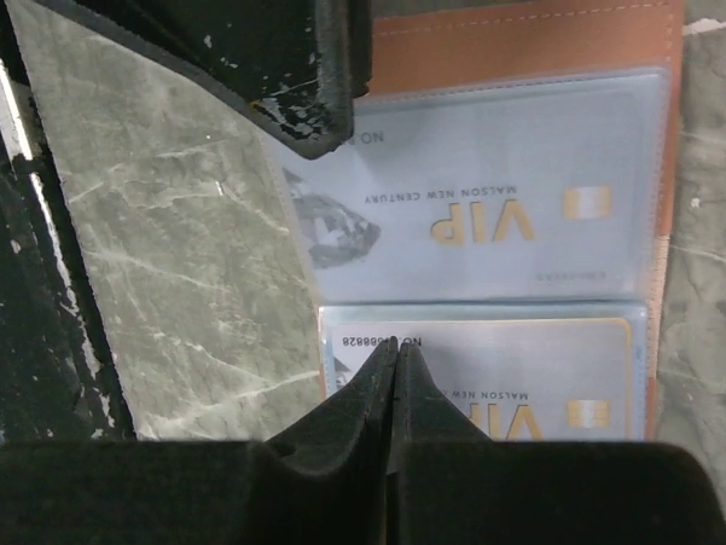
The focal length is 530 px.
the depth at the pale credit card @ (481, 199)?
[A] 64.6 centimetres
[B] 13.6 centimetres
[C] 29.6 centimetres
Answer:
B
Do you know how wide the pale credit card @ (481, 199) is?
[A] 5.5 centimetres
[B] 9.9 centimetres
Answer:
A
